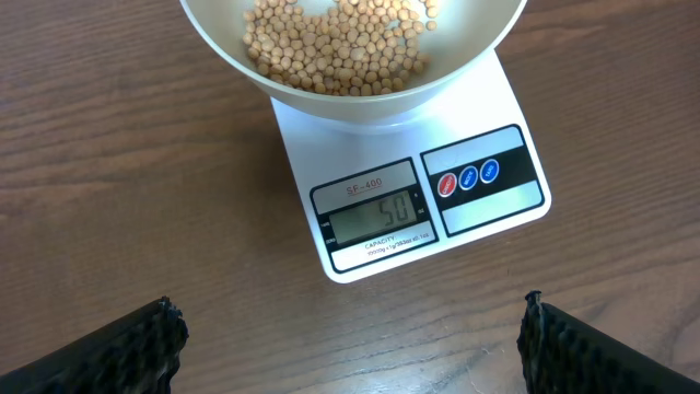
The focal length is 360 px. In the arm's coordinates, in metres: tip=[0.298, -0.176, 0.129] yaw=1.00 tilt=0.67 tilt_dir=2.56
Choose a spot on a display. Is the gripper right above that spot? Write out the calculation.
Display: at (385, 213)
Spot straight below the gripper: (347, 294)
Gap right in the picture ≈ 0.022 m
Gap up in the picture ≈ 0.050 m
Picture right, in the arm's axes = (cos(yaw), sin(yaw)) = (cos(1.00), sin(1.00)) = (0.540, 0.841)
Picture up, in the arm's axes = (-sin(yaw), cos(yaw)) = (-0.841, 0.540)
Move = gap right × picture right + gap up × picture up = 0.022 × (0.540, 0.841) + 0.050 × (-0.841, 0.540) = (-0.030, 0.046) m
New position = tip + move = (0.298, -0.176) + (-0.030, 0.046) = (0.268, -0.130) m
Length of the move = √((-0.030)² + 0.046²) = 0.055 m
Lined up (within 0.02 m)? 0.055 ≥ 0.02, so no
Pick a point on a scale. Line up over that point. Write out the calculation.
Scale: at (421, 181)
Spot straight below the gripper: (347, 294)
Gap right in the picture ≈ 0.045 m
Gap up in the picture ≈ 0.071 m
Picture right, in the arm's axes = (cos(yaw), sin(yaw)) = (cos(1.00), sin(1.00)) = (0.540, 0.841)
Picture up, in the arm's axes = (-sin(yaw), cos(yaw)) = (-0.841, 0.540)
Move = gap right × picture right + gap up × picture up = 0.045 × (0.540, 0.841) + 0.071 × (-0.841, 0.540) = (-0.035, 0.076) m
New position = tip + move = (0.298, -0.176) + (-0.035, 0.076) = (0.263, -0.100) m
Length of the move = √((-0.035)² + 0.076²) = 0.084 m
Lined up before moving (within 0.02 m)? 0.084 ≥ 0.02, so no
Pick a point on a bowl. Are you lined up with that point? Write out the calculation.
Bowl: at (475, 21)
Spot straight below the gripper: (347, 294)
Gap right in the picture ≈ 0.072 m
Gap up in the picture ≈ 0.158 m
Picture right, in the arm's axes = (cos(yaw), sin(yaw)) = (cos(1.00), sin(1.00)) = (0.540, 0.841)
Picture up, in the arm's axes = (-sin(yaw), cos(yaw)) = (-0.841, 0.540)
Move = gap right × picture right + gap up × picture up = 0.072 × (0.540, 0.841) + 0.158 × (-0.841, 0.540) = (-0.094, 0.146) m
New position = tip + move = (0.298, -0.176) + (-0.094, 0.146) = (0.204, -0.030) m
Length of the move = √((-0.094)² + 0.146²) = 0.174 m
Lined up (within 0.02 m)? 0.174 ≥ 0.02, so no
